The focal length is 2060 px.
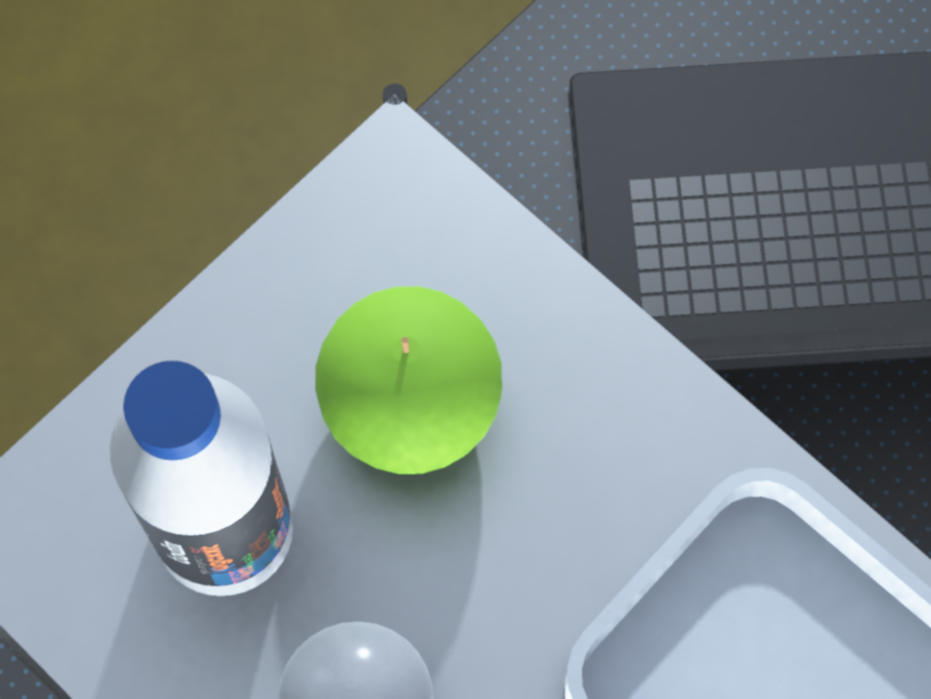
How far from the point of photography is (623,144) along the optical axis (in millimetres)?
1568

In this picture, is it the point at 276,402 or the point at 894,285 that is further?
the point at 894,285

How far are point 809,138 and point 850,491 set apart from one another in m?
0.799

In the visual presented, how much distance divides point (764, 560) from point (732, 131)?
82.0cm

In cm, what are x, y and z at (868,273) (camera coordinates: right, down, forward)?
(29.9, -5.6, 152.9)

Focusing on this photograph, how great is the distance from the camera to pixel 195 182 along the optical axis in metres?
2.253

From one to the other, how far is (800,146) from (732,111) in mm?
58

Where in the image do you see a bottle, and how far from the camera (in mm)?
[202, 479], 684 mm

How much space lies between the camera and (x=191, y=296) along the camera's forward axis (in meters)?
0.838

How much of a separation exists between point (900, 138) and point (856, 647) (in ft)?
2.793

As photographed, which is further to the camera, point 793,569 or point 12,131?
point 12,131

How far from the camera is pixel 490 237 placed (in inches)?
33.29

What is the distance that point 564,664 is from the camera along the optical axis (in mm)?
784

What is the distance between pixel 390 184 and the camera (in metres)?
0.854

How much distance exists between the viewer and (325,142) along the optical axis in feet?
7.443

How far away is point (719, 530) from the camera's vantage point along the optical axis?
0.799 meters

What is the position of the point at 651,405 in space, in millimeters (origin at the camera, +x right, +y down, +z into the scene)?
(74, 22, 820)

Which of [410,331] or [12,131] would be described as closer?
[410,331]
